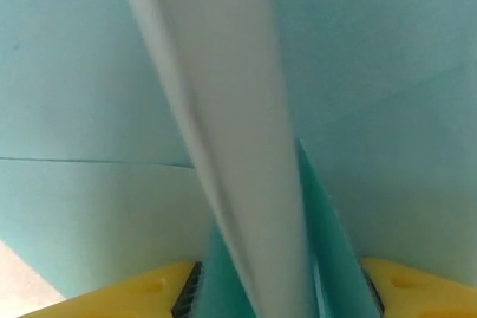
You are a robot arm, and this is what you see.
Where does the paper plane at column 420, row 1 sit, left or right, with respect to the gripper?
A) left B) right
B)
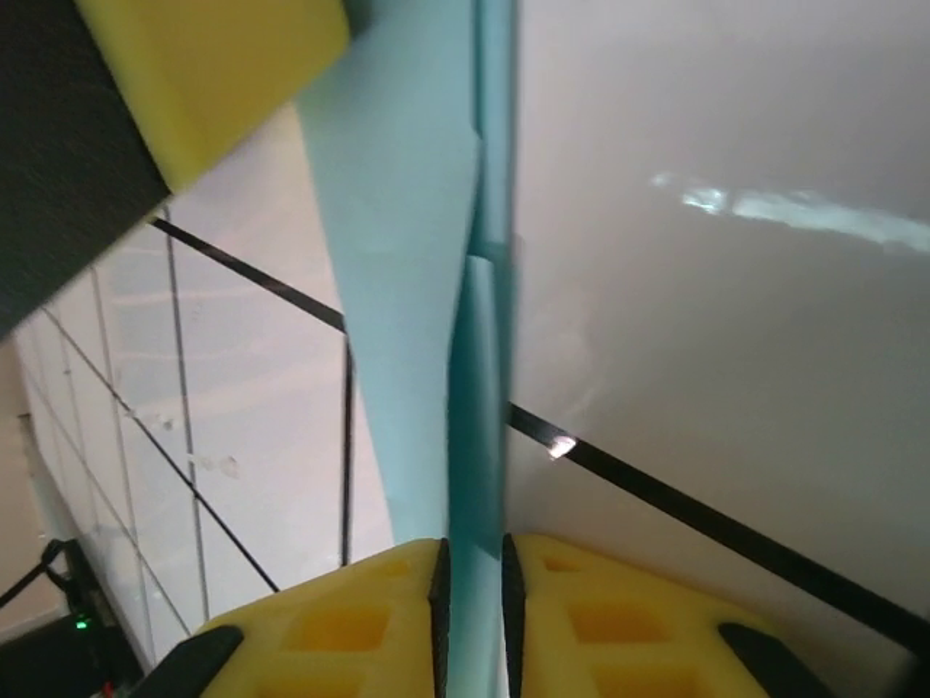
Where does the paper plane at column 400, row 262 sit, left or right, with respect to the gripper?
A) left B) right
A)
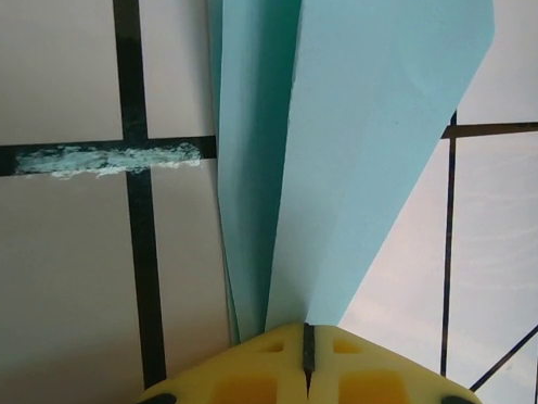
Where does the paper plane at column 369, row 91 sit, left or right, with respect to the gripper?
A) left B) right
B)
